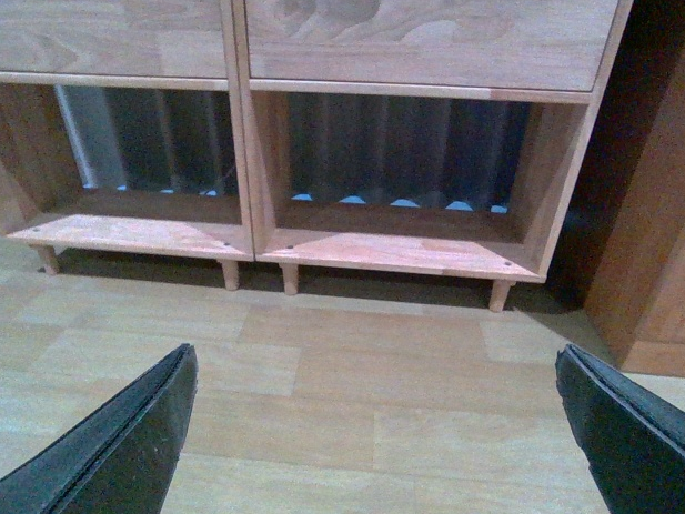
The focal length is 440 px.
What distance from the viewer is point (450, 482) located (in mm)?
645

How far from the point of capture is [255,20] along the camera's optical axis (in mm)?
710

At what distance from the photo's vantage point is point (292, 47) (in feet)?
2.364

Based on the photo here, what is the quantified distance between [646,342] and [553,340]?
17.1cm

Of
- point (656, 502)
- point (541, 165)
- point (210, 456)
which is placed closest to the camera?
point (656, 502)

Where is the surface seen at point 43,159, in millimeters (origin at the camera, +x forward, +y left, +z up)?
(1033, 707, 231)

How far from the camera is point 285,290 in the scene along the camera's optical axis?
1014 millimetres

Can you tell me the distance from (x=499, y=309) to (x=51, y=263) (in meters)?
1.060

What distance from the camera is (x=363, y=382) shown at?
80.6 centimetres

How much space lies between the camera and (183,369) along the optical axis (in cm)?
9.3

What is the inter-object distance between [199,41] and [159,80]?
0.333 feet

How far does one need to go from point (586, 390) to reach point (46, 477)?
97mm

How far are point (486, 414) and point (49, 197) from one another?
42.92 inches

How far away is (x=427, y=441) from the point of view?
0.705 metres

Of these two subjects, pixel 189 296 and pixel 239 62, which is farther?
pixel 189 296

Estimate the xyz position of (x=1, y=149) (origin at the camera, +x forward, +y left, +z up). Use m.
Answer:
(0.938, 0.734, 0.232)

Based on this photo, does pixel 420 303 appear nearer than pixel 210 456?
No

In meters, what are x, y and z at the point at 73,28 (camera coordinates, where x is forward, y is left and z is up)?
(0.735, 0.451, 0.384)

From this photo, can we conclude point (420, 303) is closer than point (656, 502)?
No

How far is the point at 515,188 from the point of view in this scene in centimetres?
102.5

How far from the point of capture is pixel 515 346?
0.896 meters

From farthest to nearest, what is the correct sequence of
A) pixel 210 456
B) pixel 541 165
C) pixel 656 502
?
pixel 541 165 → pixel 210 456 → pixel 656 502

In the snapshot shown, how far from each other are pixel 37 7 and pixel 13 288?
2.074 feet
